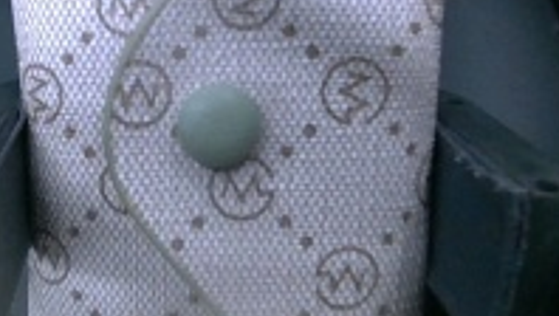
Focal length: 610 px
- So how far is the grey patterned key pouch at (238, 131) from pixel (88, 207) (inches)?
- That's roughly 0.9 inches.
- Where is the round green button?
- It is on the pale patterned fabric, to the right of the curved seam or edge.
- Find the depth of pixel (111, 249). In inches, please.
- The depth is 3.3 inches.
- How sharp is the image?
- Slightly blurry and grainy
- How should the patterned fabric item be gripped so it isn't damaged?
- Hold it gently by its sides, without squeezing hard or scraping the surface.
